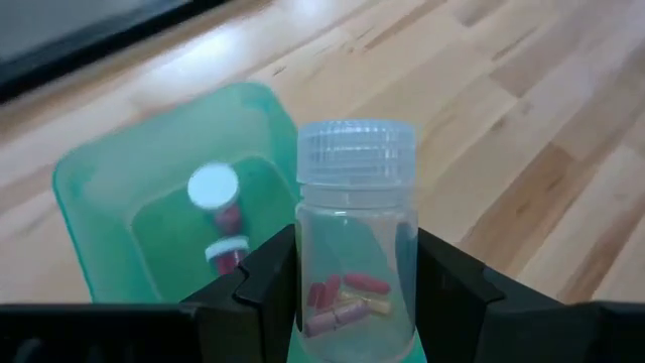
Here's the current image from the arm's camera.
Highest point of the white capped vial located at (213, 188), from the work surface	59 millimetres
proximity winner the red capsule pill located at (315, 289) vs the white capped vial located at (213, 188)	the red capsule pill
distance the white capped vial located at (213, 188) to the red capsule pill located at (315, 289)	122 millimetres
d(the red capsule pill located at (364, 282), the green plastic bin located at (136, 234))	206 millimetres
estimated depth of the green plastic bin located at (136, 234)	231 millimetres
